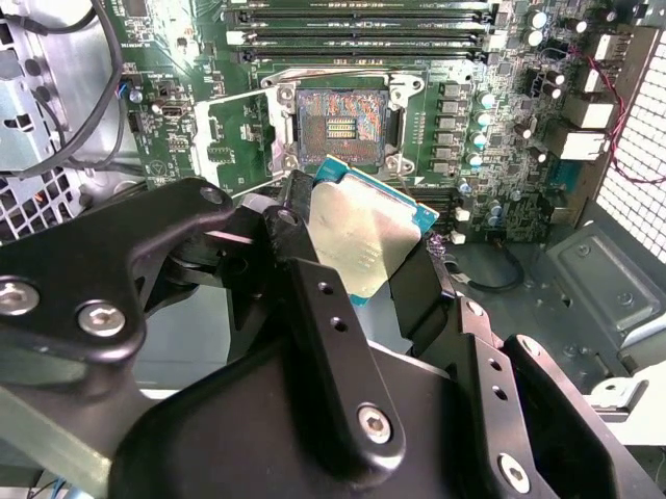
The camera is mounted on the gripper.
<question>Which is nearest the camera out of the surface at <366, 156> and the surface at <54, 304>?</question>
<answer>the surface at <54, 304></answer>
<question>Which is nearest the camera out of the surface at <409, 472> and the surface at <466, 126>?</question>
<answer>the surface at <409, 472></answer>
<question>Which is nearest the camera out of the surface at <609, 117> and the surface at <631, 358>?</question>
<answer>the surface at <631, 358></answer>
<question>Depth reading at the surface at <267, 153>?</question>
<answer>~289 mm</answer>
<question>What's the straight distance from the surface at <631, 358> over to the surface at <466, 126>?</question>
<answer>~165 mm</answer>
